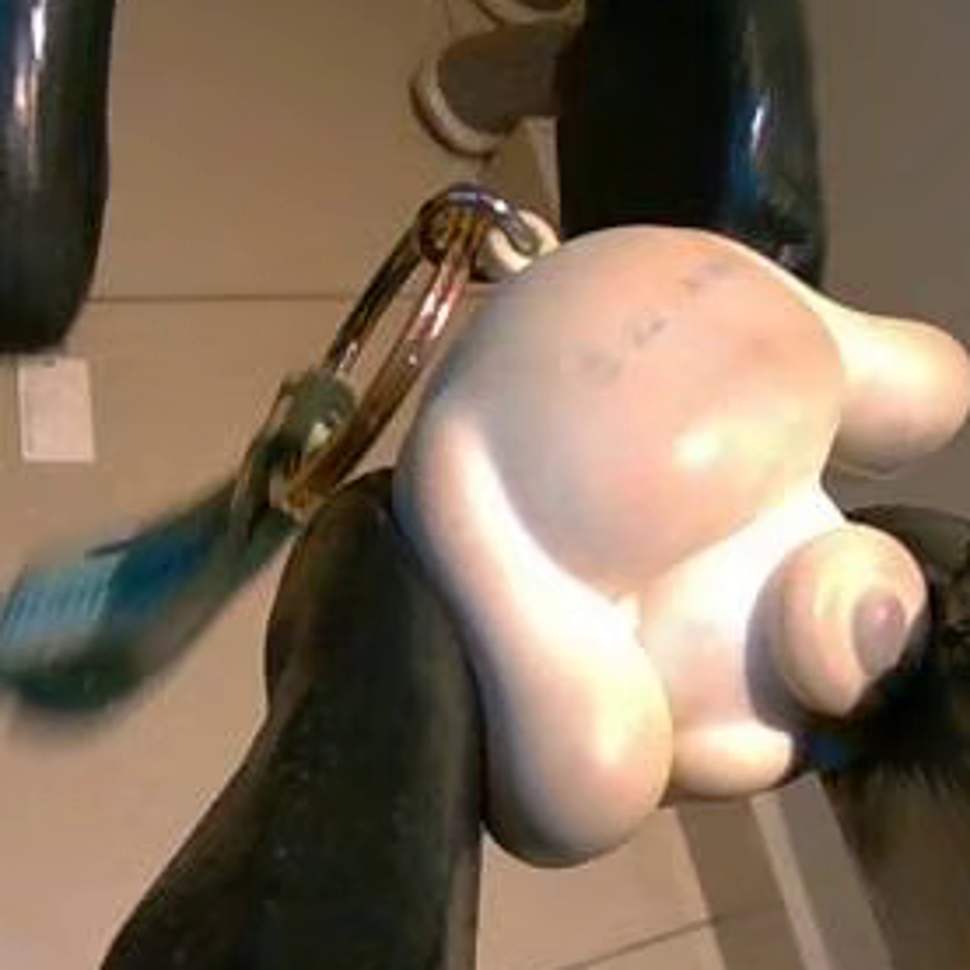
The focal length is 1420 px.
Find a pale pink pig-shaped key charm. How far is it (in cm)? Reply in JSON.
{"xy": [656, 579], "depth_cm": 8.5}
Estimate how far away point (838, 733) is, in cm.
8.8
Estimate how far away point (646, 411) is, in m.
0.082
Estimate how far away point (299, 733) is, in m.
0.073
